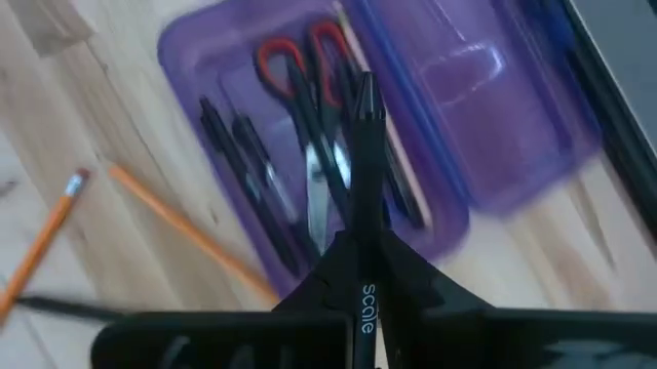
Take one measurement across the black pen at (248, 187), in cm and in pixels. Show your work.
Actual size ≈ 14.0 cm
Endpoints: (200, 103), (299, 274)
Size in pixels = √((299 − 200)² + (274 − 103)²) = 198 px
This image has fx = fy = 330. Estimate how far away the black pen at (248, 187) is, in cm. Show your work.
Depth = focal length × actual size ÷ size in pixels = 330 × 14.0 ÷ 198 = 23.3 cm
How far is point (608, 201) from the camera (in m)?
0.282
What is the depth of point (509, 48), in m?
0.278
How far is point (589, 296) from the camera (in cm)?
27.5
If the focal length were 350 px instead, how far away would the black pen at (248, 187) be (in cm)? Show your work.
Depth = focal length × actual size ÷ size in pixels = 350 × 14.0 ÷ 198 = 24.7 cm
